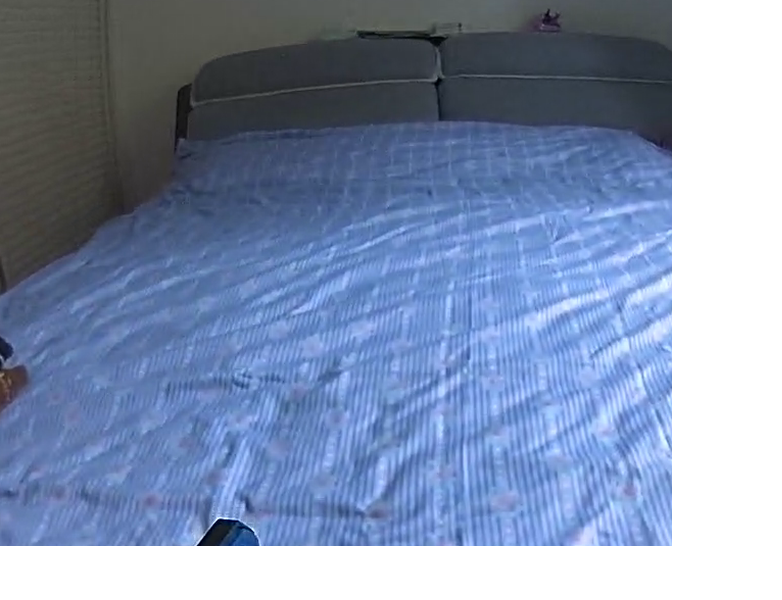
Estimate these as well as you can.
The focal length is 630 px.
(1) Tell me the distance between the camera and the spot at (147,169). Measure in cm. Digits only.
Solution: 255.5
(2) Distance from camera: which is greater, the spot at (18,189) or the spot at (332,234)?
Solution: spot at (18,189)
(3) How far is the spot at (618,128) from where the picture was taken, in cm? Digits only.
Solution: 186.8
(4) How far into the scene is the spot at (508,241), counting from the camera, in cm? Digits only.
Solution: 99.9
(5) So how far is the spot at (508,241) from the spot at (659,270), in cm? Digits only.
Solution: 25.8
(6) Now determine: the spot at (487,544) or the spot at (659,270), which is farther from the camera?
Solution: spot at (659,270)
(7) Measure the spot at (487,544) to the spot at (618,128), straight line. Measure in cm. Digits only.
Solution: 179.5
